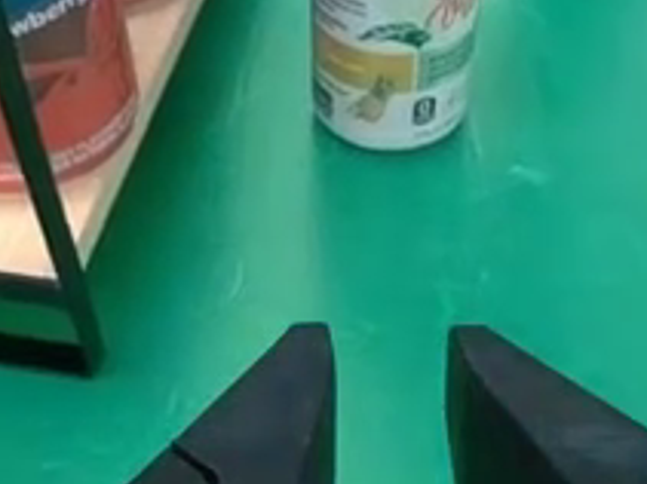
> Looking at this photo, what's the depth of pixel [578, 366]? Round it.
Estimated at 30 centimeters.
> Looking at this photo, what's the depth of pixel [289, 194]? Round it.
Estimated at 35 centimeters.
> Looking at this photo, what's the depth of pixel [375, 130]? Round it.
Estimated at 35 centimeters.
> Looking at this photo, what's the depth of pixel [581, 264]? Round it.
Estimated at 33 centimeters.
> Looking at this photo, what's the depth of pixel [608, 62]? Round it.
Estimated at 40 centimeters.
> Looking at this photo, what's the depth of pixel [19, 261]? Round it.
Estimated at 27 centimeters.
